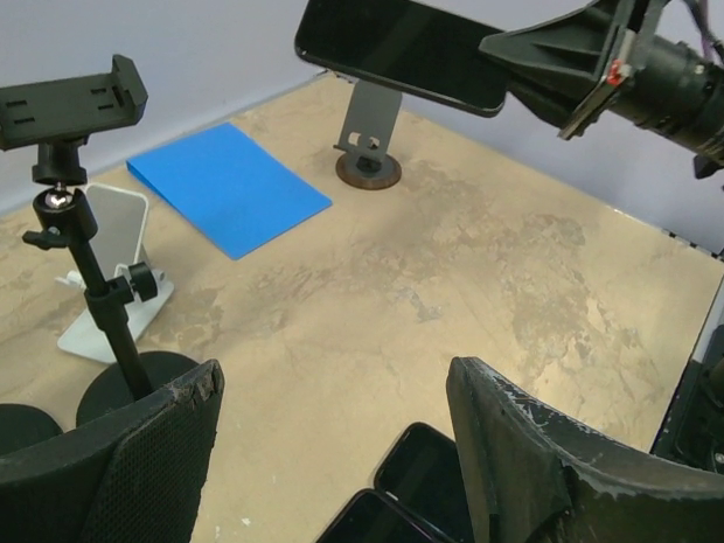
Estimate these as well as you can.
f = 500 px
<question>Measured only along the gripper's pointing direction, how far away from the fingertips is the thin dark phone at <417, 475>?</question>
<answer>About 0.080 m</answer>
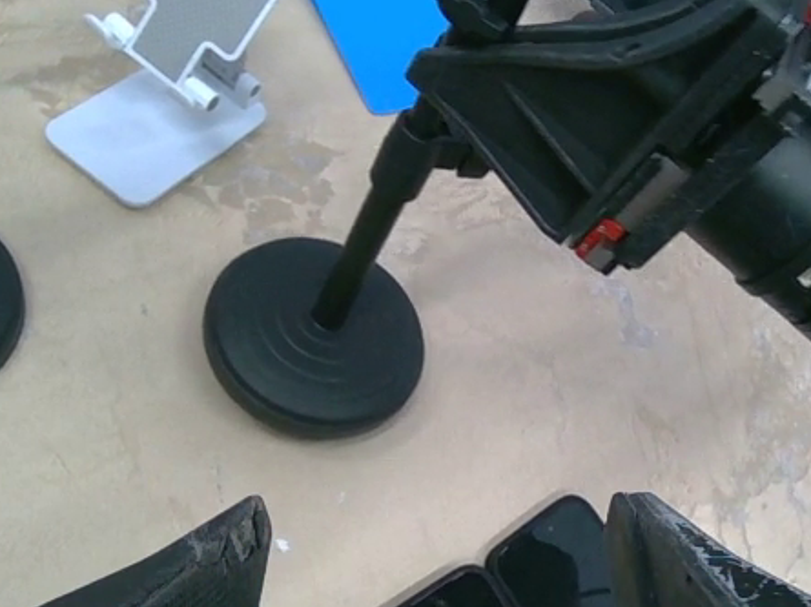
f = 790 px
<question>Measured only along the gripper's pointing direction, how far away from the fingertips is the phone stand at <163, 121>?</question>
<answer>About 0.316 m</answer>
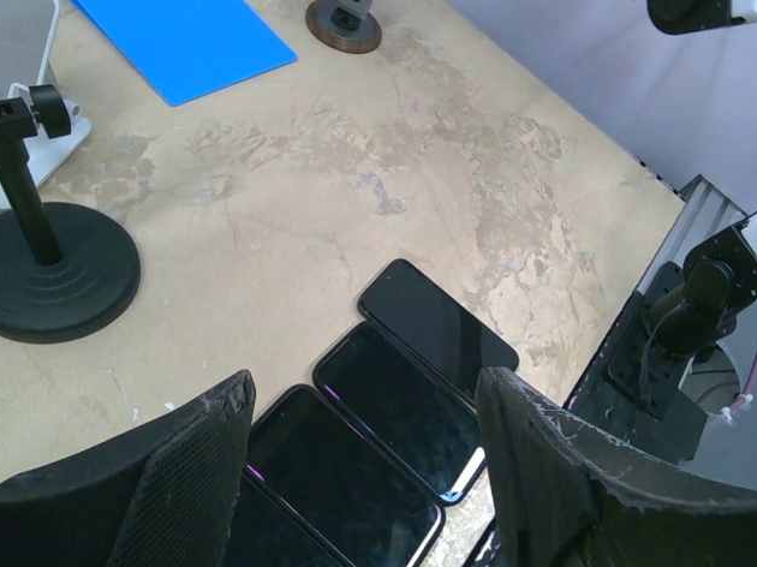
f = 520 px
<question>Measured only along the gripper's pointing direction, how far away from the fingertips is the thin dark phone at <269, 549>?</question>
<answer>About 0.019 m</answer>
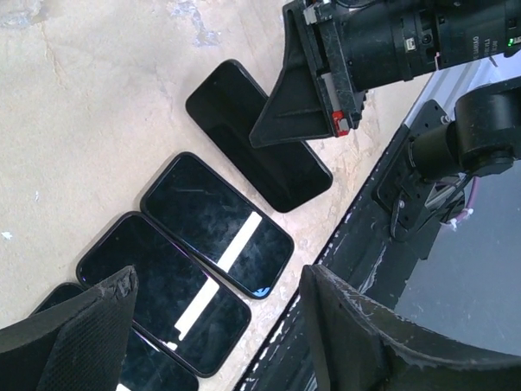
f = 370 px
<question>Measured only along the gripper's pointing direction, how far away from the fingertips is the thin dark phone at <157, 387>?</question>
<answer>About 0.016 m</answer>
